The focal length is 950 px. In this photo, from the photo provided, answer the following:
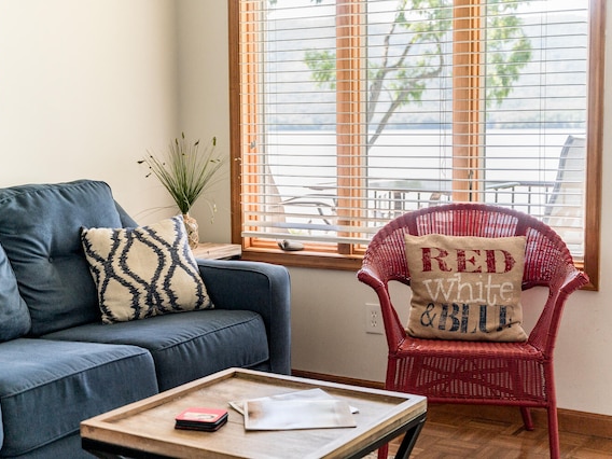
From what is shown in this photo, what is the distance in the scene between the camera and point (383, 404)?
2.37 metres

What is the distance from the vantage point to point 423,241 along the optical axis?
3.42m

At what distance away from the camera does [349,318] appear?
13.2ft

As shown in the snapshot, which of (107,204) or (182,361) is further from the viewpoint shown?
(107,204)

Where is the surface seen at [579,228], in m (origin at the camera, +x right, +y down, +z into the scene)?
(1.02, 0.00, 3.56)

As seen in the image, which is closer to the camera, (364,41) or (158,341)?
(158,341)

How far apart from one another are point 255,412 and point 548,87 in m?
1.92

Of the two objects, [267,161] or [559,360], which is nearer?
[559,360]

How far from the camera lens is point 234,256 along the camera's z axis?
428 cm

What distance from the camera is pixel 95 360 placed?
2786 millimetres

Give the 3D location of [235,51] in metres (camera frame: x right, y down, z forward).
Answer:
(-0.31, -0.80, 4.23)

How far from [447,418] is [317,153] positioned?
124 cm

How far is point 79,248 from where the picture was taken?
3.48m

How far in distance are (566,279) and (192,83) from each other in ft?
6.66

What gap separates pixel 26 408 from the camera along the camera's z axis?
2514mm

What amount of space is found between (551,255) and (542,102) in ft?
2.02

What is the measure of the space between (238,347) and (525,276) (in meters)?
1.06

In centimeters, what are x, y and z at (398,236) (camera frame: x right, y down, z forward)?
(34, 3, 353)

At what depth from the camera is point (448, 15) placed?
148 inches

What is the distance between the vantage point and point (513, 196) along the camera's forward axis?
146 inches

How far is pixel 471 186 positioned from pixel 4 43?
187 cm
